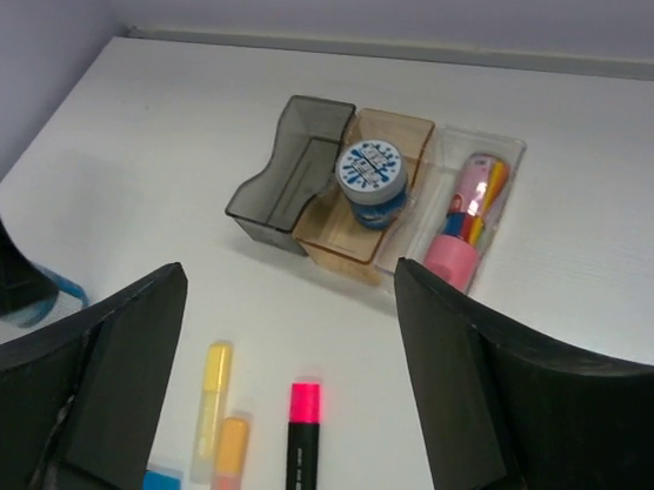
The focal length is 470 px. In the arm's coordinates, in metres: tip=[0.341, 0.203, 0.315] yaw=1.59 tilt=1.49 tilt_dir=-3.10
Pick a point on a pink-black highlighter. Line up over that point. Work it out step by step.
Pink-black highlighter: pixel (305, 393)
Spot straight below the gripper: (404, 430)
Gap right in the picture ~ -0.079 m
Gap up in the picture ~ 0.033 m
Picture right, in the arm's axes = (cos(yaw), sin(yaw)) = (cos(1.59), sin(1.59)) = (-0.019, 1.000)
Picture up, in the arm's axes = (-sin(yaw), cos(yaw)) = (-1.000, -0.019)
Move = gap right * picture right + gap up * picture up = -0.079 * (-0.019, 1.000) + 0.033 * (-1.000, -0.019) = (-0.031, -0.080) m
Goal = tip + move = (0.341, 0.203) + (-0.031, -0.080) = (0.310, 0.123) m
Length of the move = sqrt((-0.031)**2 + (-0.080)**2) = 0.086 m
Lined up before moving (within 0.02 m)? 0.086 >= 0.02, so no
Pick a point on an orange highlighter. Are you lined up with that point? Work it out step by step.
Orange highlighter: pixel (234, 431)
Spot straight below the gripper: (404, 430)
Gap right in the picture ~ -0.144 m
Gap up in the picture ~ 0.005 m
Picture right, in the arm's axes = (cos(yaw), sin(yaw)) = (cos(1.59), sin(1.59)) = (-0.019, 1.000)
Picture up, in the arm's axes = (-sin(yaw), cos(yaw)) = (-1.000, -0.019)
Move = gap right * picture right + gap up * picture up = -0.144 * (-0.019, 1.000) + 0.005 * (-1.000, -0.019) = (-0.002, -0.144) m
Goal = tip + move = (0.341, 0.203) + (-0.002, -0.144) = (0.339, 0.059) m
Length of the move = sqrt((-0.002)**2 + (-0.144)**2) = 0.144 m
Lined up (within 0.02 m)? 0.144 >= 0.02, so no
